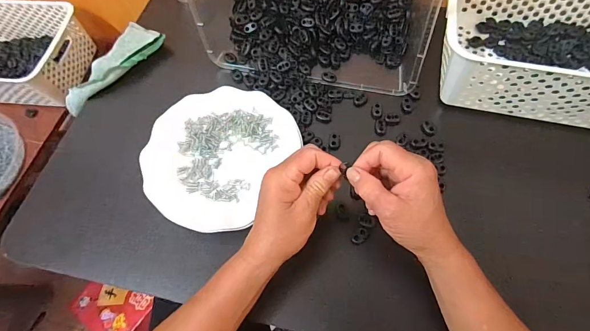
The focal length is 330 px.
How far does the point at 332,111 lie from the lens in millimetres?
456

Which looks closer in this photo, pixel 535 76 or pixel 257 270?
pixel 257 270

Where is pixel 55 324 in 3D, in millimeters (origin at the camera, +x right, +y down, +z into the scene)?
(-710, 476, 1101)

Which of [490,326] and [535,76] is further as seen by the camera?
[535,76]

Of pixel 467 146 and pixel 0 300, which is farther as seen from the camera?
pixel 0 300

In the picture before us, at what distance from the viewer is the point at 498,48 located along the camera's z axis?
45.6cm

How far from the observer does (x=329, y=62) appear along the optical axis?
1.558 feet

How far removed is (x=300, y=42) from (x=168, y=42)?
0.733ft

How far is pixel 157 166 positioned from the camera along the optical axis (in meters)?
0.419

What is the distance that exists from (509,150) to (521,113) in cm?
15.2

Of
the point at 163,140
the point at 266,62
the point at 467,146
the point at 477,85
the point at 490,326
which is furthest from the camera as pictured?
the point at 467,146

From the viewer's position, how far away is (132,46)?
0.523 m

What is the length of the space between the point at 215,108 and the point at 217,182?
102 millimetres

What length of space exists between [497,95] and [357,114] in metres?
0.174

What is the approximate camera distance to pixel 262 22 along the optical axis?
48.1 centimetres

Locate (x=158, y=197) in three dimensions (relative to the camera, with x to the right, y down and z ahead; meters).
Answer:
(-0.153, 0.035, 0.400)

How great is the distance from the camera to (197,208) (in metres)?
0.398

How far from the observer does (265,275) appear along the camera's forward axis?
0.995 feet

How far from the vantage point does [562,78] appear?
325mm

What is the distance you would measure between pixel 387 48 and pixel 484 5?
0.167 m

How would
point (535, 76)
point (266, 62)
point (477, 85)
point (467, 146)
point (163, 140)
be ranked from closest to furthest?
point (535, 76)
point (477, 85)
point (163, 140)
point (266, 62)
point (467, 146)

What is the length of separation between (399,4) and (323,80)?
157 mm

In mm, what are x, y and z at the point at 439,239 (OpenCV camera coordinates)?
(121, 62, 272)
